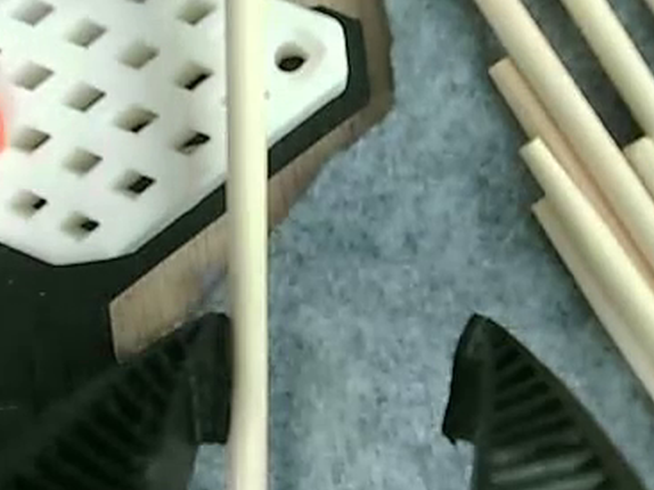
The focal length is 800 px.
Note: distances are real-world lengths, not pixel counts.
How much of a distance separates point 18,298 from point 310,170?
0.192 ft

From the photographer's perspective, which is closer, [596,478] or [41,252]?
[596,478]

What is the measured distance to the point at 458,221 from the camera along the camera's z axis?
0.140 m

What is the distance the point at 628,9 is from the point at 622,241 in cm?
4.2

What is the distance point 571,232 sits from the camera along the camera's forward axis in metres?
0.135

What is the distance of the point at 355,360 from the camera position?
0.142 meters

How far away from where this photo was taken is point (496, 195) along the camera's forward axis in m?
0.140

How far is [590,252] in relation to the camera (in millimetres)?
133

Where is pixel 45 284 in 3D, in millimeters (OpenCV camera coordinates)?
(-52, 7, 146)

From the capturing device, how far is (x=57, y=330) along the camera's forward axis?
14.6 centimetres

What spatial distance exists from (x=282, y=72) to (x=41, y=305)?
61 millimetres

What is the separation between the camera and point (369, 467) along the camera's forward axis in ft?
0.475

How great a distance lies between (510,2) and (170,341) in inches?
3.08

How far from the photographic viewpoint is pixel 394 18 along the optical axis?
0.138 metres

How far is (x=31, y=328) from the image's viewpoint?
0.146m

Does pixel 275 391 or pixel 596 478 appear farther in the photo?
pixel 275 391

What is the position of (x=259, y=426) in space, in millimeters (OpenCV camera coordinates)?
(-10, 28, 124)

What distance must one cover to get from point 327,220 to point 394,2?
0.130 feet

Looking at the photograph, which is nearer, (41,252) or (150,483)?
(150,483)

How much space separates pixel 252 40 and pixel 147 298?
2.30 inches

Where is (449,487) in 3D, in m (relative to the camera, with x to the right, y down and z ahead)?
(0.021, 0.042, 0.144)
